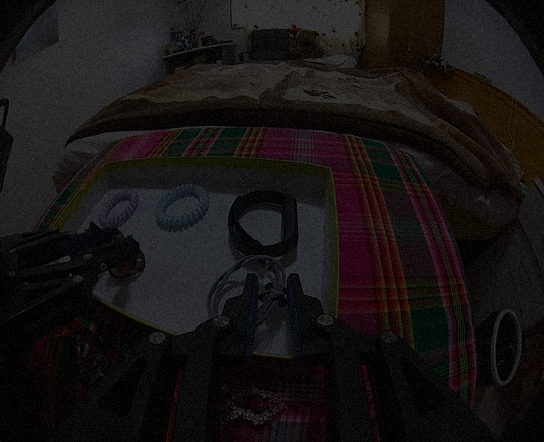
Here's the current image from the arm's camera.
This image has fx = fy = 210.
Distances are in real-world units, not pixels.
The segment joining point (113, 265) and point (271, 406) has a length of 13.8 cm.
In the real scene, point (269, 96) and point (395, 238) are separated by 58.3 cm, point to point.
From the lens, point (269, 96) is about 55.3 cm away.
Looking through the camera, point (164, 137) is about 29.2 cm away.
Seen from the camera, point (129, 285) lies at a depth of 13.4 cm.
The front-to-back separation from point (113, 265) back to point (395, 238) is 4.5 cm.
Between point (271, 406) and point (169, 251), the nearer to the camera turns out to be point (271, 406).
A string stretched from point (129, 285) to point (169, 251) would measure 4.5 cm.
